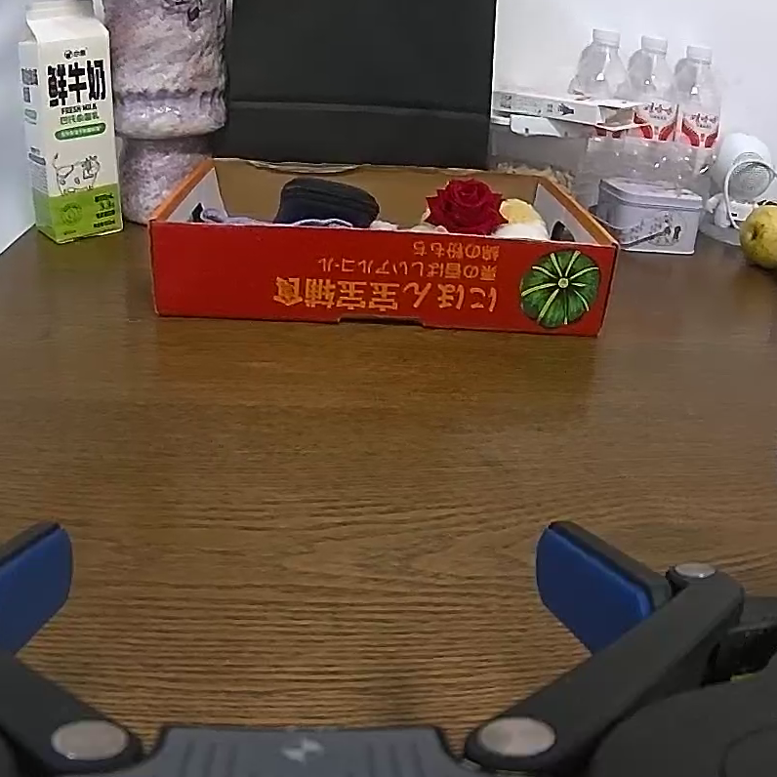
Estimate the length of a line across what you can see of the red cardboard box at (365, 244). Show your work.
Real size ≈ 32.5 cm
Edges: (151, 234), (616, 257)
Size in the image = sqrt((616 - 151)^2 + (257 - 234)^2) = 466 px
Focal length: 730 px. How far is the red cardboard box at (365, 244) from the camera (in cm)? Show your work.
Distance from the camera = focal length * real size / size in the image = 730 * 32.5 / 466 = 50.9 cm
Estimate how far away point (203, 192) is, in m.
0.64
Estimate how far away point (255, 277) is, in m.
0.50
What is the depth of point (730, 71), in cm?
74.2
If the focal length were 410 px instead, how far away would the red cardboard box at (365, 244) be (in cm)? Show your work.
Distance from the camera = focal length * real size / size in the image = 410 * 32.5 / 466 = 28.6 cm
